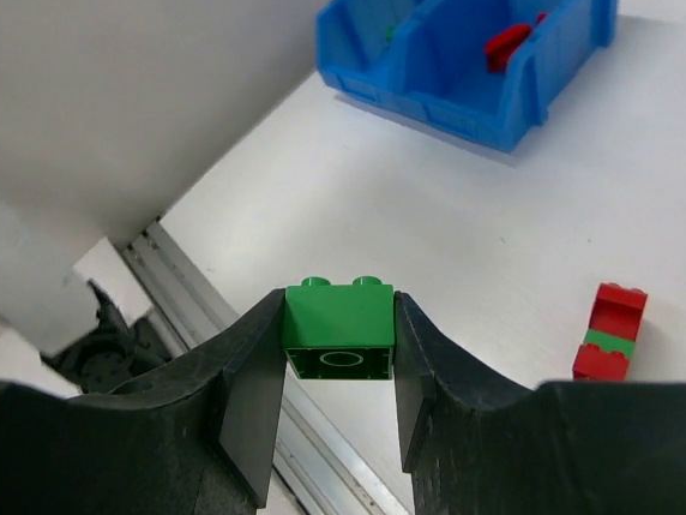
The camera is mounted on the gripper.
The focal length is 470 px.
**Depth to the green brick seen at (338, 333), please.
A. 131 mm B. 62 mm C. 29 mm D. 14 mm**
A.

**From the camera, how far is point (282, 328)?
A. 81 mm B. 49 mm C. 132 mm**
C.

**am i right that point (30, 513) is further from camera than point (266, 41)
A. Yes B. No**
B.

